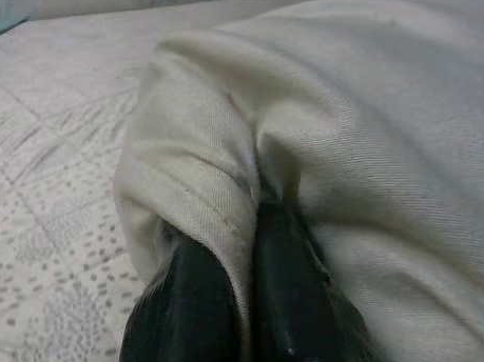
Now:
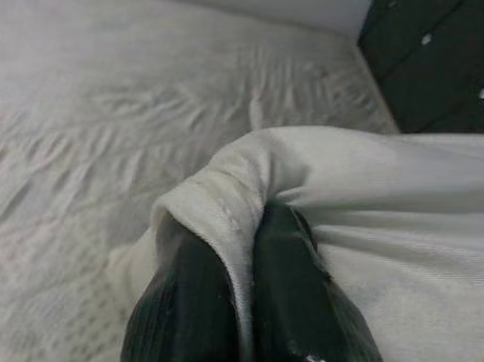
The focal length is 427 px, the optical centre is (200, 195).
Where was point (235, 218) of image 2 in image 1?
moved
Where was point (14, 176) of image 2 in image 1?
[47, 140]
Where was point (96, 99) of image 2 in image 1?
[128, 77]
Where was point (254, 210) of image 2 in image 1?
moved
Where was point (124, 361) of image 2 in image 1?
on the gripper
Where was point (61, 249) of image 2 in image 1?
[86, 182]
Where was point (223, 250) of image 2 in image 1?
moved
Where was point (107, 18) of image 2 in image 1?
[140, 27]
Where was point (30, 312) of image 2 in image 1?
[50, 231]
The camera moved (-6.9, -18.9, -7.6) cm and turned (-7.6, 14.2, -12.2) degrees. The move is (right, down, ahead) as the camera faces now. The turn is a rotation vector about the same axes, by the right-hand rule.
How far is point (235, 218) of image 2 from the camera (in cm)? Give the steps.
Match in image 1: it moved, so can't triangulate
Depth by eye ≈ 7.6 cm
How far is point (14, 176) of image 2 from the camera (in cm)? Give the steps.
Match in image 1: (47, 140)
Lens distortion: small
Without the rotation = (47, 140) rotated by (7.6, -14.2, 12.2) degrees = (-69, 20)
Disparity in y = 20 - 176 = -156 px
Pixels from centre = 20 - 195 = -175 px
Depth = (focal length × move down - pixels from centre × move ahead) / disparity = (427 × (-18.9) - (-175) × (-7.6)) / (-156) = (-8070.3 - 1330) / (-156) = -9400.3 / (-156) = 60.3 cm
